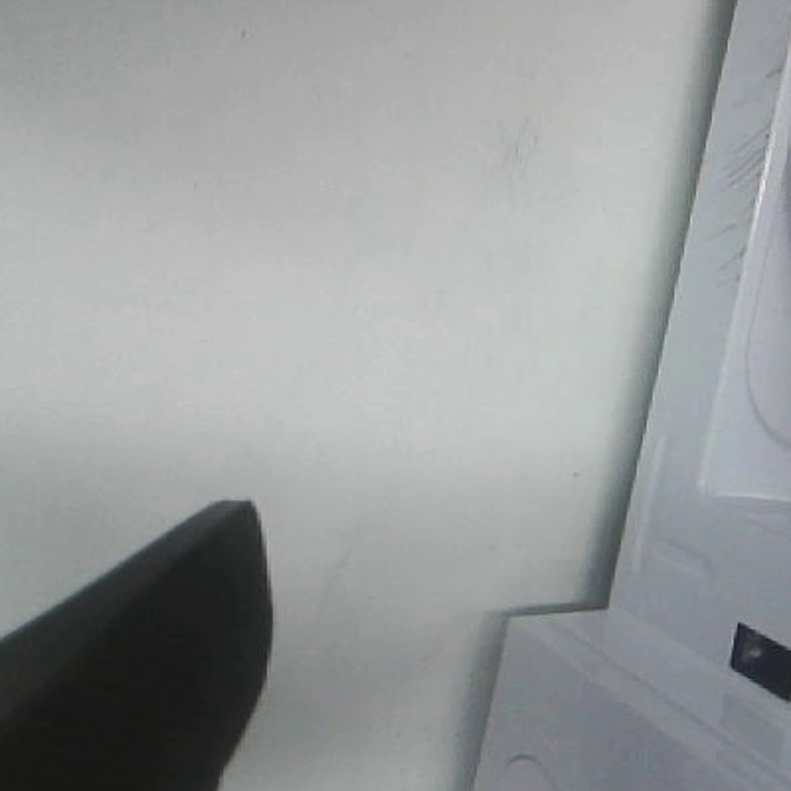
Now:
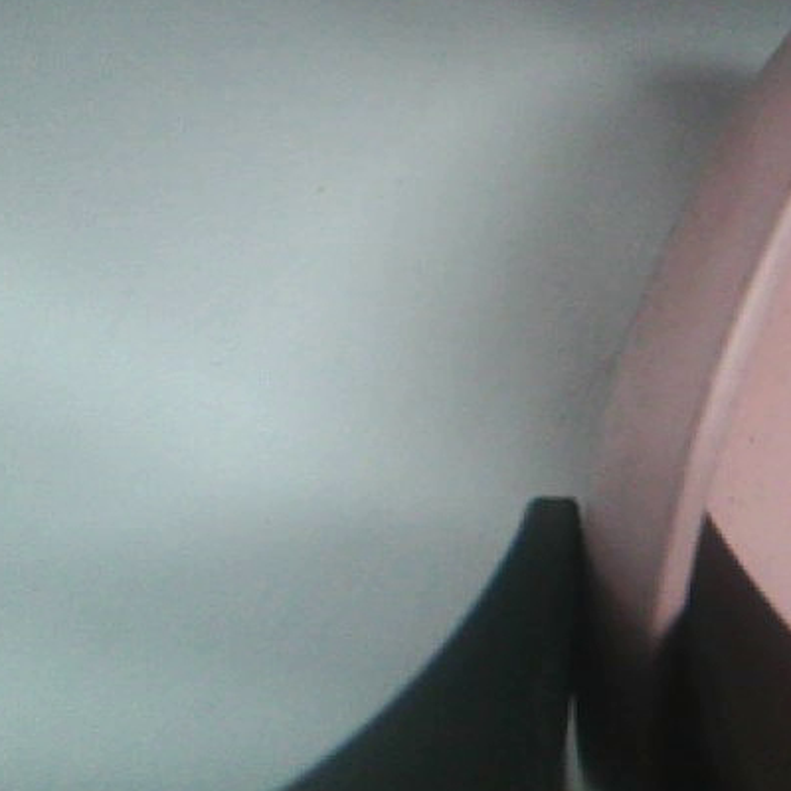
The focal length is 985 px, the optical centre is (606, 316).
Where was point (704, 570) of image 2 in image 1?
on the gripper
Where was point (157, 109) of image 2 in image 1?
[96, 20]
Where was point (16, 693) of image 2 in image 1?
[105, 481]
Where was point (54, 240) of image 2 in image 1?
[45, 135]
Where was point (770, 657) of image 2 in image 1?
on the gripper
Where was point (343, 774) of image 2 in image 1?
on the gripper
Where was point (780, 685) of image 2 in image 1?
on the gripper
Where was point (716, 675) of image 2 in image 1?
on the gripper
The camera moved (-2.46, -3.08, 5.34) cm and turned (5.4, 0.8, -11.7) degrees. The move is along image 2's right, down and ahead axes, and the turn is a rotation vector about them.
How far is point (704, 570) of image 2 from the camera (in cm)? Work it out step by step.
In image 1: it moves with the camera, so can't triangulate
Depth by eye ≈ 9.8 cm
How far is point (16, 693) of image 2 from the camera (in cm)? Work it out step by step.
In image 1: (105, 481)
Lens distortion: small
Corrected for the turn = (105, 481) rotated by (-5.4, -0.8, 11.7) degrees = (46, 469)
Parallax in y = 469 - 693 = -224 px
Pixels from centre = 469 - 316 = 153 px
Depth = (focal length · move down - pixels from centre · move ahead) / parallax = (985 · (-3.08) - 153 · 5.34) / (-224) = (-3033.8 - 817.02) / (-224) = -3850.82 / (-224) = 17.2 cm
